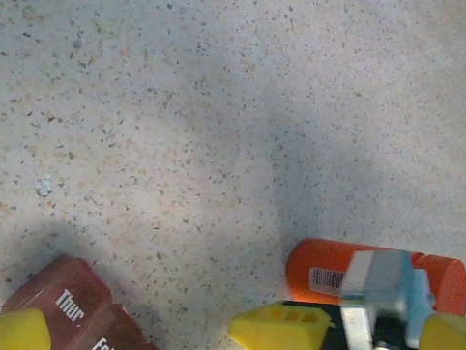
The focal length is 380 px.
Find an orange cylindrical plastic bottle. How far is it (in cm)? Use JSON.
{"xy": [318, 262], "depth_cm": 26.9}
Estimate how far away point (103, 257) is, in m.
0.195
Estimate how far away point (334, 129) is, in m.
0.323
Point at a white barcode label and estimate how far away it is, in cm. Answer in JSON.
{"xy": [325, 281], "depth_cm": 25.9}
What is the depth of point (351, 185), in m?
0.344
